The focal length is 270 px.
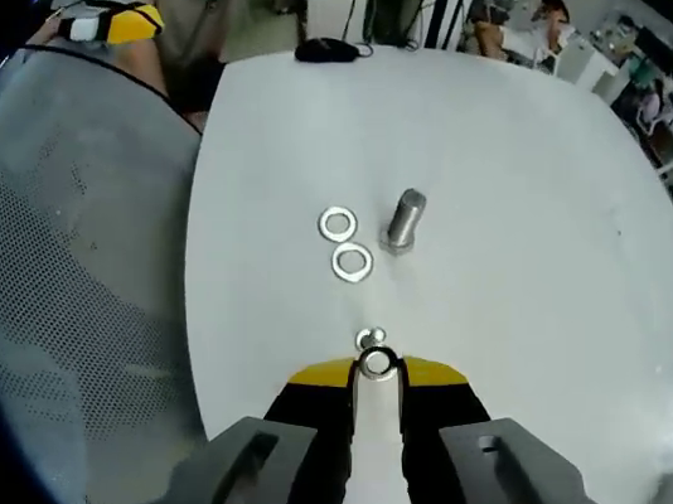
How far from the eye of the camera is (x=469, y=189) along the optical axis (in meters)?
0.269

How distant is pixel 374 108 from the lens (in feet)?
1.055

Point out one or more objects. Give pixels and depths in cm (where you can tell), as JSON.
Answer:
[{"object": "mesh chair", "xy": [71, 291]}, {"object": "small steel washer", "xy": [376, 363]}, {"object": "white table", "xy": [512, 164], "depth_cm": 29.0}, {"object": "large upright bolt", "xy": [402, 218], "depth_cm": 19.2}, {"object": "small threaded stud", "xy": [369, 339], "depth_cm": 20.4}]

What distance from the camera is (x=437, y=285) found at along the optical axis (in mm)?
225

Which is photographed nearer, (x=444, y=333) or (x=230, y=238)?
(x=444, y=333)

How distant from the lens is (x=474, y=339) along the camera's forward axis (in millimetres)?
204

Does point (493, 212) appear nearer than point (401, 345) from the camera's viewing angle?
No

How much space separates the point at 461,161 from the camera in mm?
286

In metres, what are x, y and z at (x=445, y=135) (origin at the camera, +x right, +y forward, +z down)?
(0.140, 0.304, -0.153)

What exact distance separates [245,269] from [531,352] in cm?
28.2

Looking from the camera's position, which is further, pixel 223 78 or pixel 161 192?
pixel 223 78

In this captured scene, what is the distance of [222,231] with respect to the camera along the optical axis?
0.245 m

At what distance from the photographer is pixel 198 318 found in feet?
0.688

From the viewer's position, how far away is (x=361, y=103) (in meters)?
0.326

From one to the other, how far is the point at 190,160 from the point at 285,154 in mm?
133

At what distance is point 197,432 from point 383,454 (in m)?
0.161

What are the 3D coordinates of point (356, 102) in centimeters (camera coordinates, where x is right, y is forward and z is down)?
(2.2, 32.6, -20.5)

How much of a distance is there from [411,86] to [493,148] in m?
0.164
